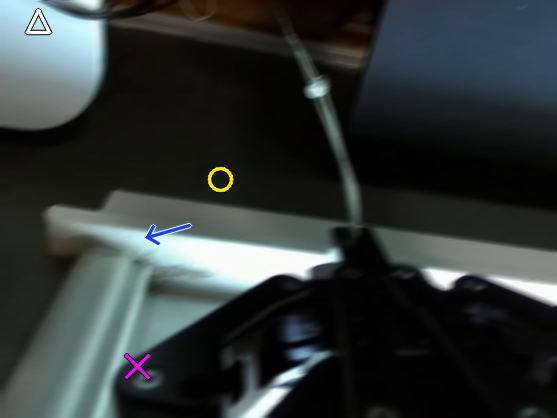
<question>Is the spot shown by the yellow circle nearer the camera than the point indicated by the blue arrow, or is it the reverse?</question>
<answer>The point indicated by the blue arrow.</answer>
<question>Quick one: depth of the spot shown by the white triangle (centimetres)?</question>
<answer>34.3 cm.</answer>
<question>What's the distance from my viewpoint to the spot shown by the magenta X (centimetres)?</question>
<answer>8.8 cm.</answer>
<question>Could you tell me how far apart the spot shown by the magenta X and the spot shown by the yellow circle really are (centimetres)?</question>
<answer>39.3 cm.</answer>
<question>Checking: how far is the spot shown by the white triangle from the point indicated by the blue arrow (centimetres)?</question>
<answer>20.1 cm.</answer>
